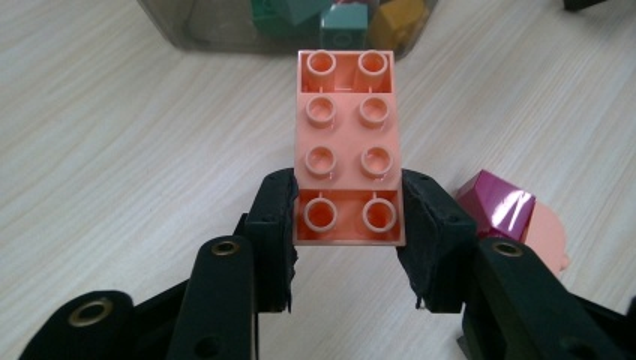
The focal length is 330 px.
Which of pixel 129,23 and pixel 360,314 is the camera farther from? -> pixel 129,23
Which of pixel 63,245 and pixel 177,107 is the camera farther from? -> pixel 177,107
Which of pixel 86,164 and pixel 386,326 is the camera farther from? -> pixel 86,164
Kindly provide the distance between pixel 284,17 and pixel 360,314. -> 188 millimetres
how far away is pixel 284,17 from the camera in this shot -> 209 millimetres
